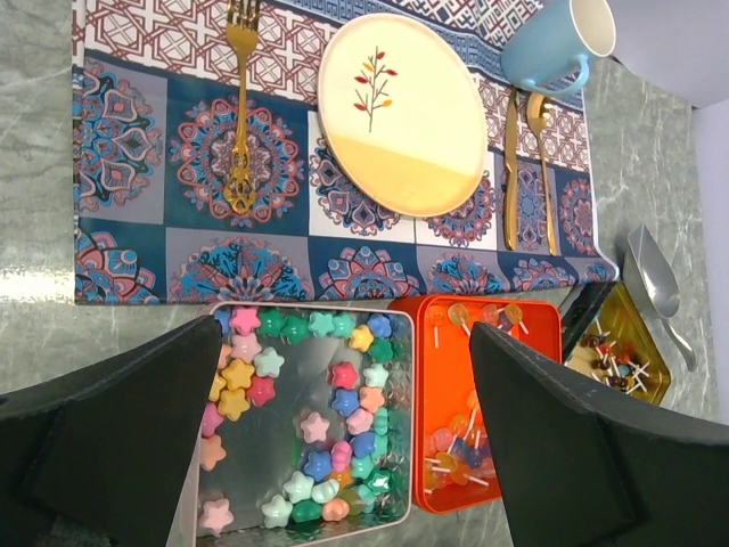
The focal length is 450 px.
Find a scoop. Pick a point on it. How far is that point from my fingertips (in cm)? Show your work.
Where the fingertips would meet: at (345, 329), depth ≈ 14.9 cm
Scoop: at (649, 278), depth ≈ 63.9 cm
Forward = object depth − fingertip depth = 63.9 − 14.9 = 49.0 cm
Right of the fingertips ≈ 42.1 cm
Down from the fingertips ≈ -1.4 cm
Straight-line distance = √(forward² + right² + down²) = √(49.0² + 42.1² + (-1.4)²) = 64.6 cm
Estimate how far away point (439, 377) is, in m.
0.447
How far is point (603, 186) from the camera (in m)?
0.636
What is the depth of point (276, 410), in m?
0.358
